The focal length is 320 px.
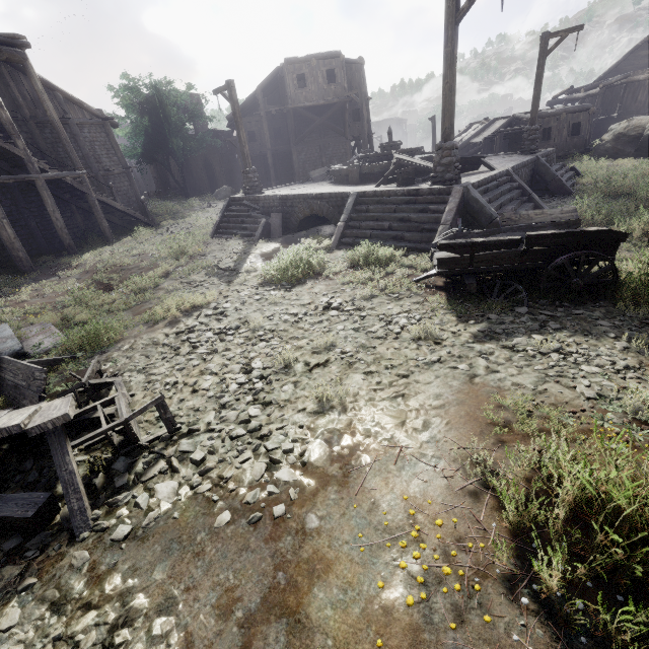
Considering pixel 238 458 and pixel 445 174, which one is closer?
pixel 238 458

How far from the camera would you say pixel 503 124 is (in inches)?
1043

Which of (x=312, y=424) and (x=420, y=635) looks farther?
(x=312, y=424)

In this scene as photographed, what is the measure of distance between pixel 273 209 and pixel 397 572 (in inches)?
568

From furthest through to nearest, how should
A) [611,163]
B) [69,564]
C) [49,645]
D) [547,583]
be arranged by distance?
[611,163] → [69,564] → [49,645] → [547,583]

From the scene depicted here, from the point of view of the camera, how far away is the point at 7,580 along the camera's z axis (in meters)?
2.88

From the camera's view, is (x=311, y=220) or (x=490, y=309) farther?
(x=311, y=220)

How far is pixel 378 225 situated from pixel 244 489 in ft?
29.6

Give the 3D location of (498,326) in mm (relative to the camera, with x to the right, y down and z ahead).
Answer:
(2946, 26, 5496)

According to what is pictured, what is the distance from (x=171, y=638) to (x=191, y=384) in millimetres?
3224

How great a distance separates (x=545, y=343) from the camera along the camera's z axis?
15.6ft

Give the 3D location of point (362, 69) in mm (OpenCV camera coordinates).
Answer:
(3228, -21650, 27547)

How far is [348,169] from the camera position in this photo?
47.8ft

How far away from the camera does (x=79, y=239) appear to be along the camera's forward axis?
19469mm

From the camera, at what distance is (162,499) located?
3.36m

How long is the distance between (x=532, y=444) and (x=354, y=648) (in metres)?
2.49

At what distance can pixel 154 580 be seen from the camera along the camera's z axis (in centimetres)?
272

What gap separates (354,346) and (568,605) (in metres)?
3.89

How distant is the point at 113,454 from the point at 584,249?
800 cm

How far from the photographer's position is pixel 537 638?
2117 mm

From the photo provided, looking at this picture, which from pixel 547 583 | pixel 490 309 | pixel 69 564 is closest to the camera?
pixel 547 583

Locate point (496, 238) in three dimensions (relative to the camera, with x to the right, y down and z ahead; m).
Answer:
(3.18, -1.59, 6.00)

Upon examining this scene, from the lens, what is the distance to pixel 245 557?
2.79 meters
